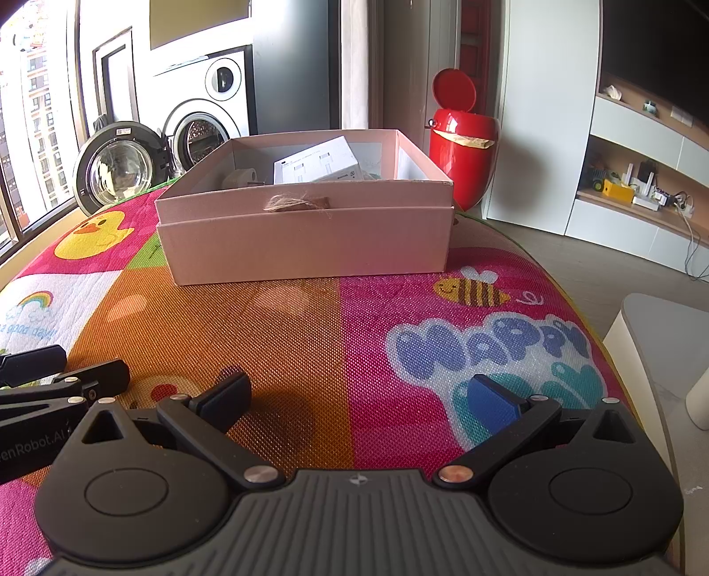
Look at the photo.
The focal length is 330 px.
Operator: Compared with the red lidded bin, is the spot at (259, 502) farther from the camera?
Robot: No
Operator: the depth at the spot at (127, 280) in centimetres?
Robot: 22.7
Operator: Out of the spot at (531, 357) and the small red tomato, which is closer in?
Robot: Small red tomato not found
Operator: What depth would a depth sensor at the camera report for the spot at (496, 202) in centimetres?
Robot: 148.7
